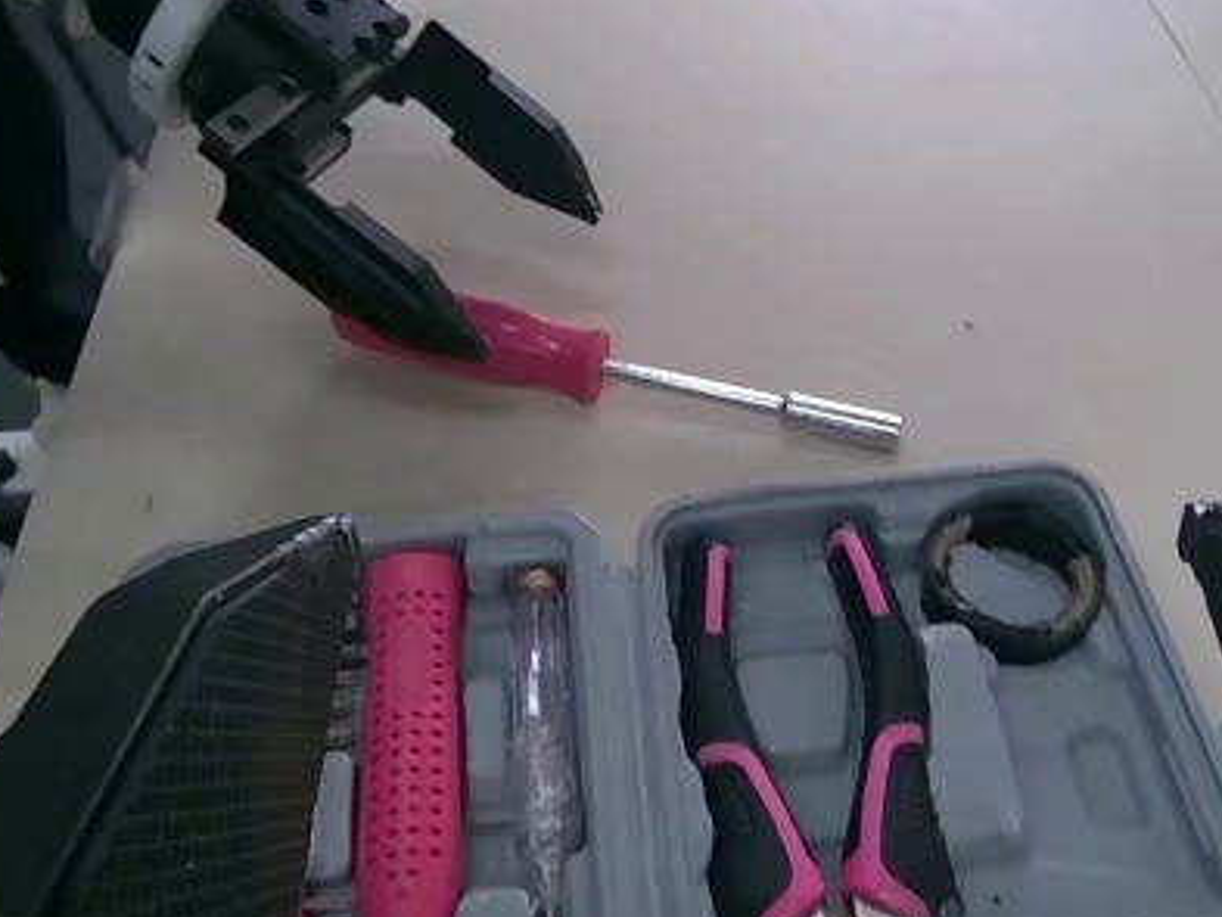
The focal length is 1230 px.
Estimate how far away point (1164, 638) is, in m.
0.277
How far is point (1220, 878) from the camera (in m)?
0.247
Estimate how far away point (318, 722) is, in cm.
9.1
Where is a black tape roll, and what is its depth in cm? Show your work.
Location: (1027, 529)
Edges: (930, 529), (1090, 624)
Apparent size = sqrt((1090 - 930)^2 + (624 - 529)^2) = 186 px
True size: about 4.4 cm
Distance from the camera = focal length * true size / apparent size = 1230 * 4.4 / 186 = 29.1 cm
